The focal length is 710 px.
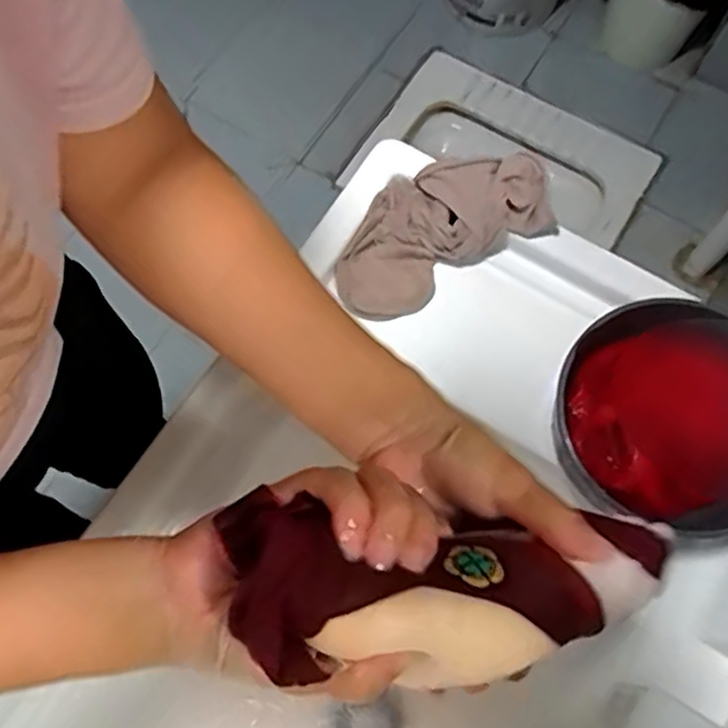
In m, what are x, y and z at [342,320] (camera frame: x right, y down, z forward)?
(-0.011, -0.022, 0.359)

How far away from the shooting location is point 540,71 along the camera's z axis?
5.485ft

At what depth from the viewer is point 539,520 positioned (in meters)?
0.285

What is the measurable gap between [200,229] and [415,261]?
26.6 centimetres

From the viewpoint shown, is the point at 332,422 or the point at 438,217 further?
the point at 438,217

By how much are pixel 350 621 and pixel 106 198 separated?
0.231m

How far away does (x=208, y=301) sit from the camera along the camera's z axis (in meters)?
0.359

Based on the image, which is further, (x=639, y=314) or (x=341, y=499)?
(x=639, y=314)

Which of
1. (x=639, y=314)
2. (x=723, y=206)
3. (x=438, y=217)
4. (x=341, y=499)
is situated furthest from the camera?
(x=723, y=206)

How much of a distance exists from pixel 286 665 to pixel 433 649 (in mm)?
51

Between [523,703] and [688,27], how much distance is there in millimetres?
1432

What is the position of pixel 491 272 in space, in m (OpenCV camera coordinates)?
(0.105, -0.076, 0.596)

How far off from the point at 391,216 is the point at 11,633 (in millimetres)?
420

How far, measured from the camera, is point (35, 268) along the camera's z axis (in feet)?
0.870

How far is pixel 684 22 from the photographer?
4.865 feet

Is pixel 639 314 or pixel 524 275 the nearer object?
pixel 639 314

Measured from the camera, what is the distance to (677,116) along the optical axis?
157.5 cm

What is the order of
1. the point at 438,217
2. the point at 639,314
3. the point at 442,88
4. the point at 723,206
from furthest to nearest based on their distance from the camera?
the point at 442,88
the point at 723,206
the point at 438,217
the point at 639,314

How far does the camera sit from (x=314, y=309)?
14.02 inches

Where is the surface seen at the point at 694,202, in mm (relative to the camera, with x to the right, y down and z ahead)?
(682, -332, 1513)

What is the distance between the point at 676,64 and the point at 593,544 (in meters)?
1.618

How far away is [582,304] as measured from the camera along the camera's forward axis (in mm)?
573

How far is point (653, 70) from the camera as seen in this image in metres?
1.611
